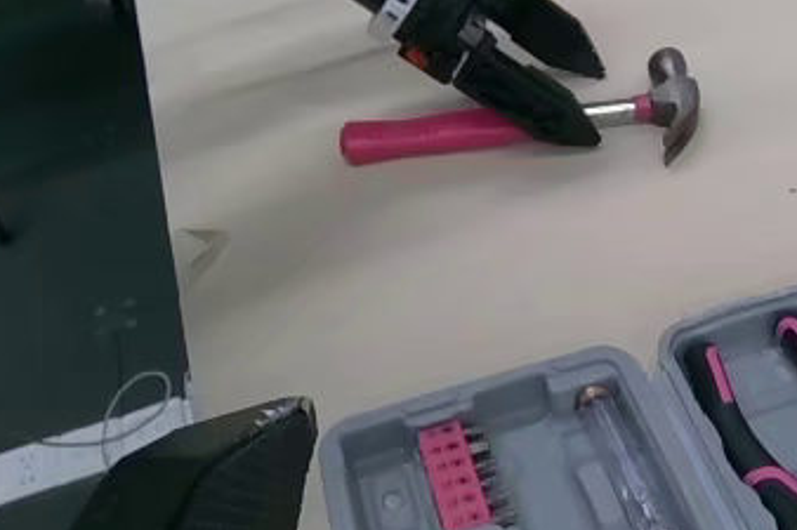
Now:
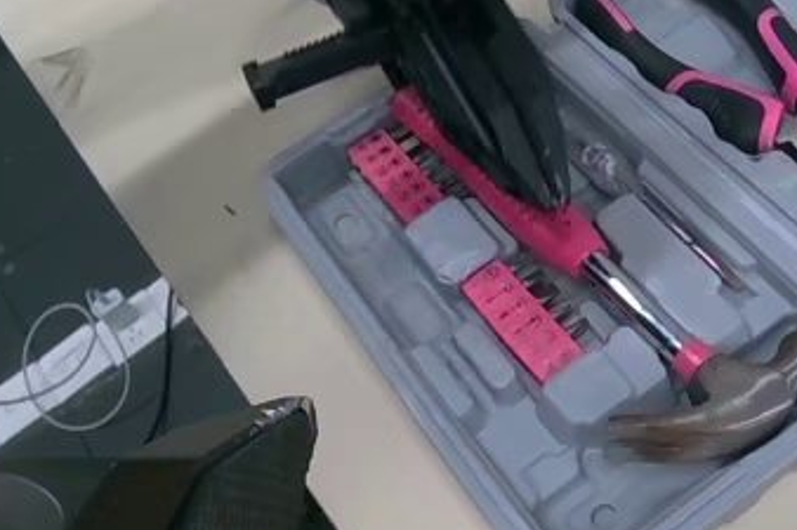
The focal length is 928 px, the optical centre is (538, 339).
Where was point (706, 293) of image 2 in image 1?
out of view
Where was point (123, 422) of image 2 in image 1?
hidden
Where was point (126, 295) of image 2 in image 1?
hidden
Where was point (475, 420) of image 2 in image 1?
out of view
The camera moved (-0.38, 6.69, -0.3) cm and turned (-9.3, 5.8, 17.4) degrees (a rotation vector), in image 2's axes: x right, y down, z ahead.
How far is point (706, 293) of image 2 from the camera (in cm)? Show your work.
In image 1: out of view, so can't triangulate
Depth by eye ≈ 28.7 cm
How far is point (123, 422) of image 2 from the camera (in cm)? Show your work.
In image 1: hidden, so can't triangulate
Depth by eye ≈ 118.2 cm
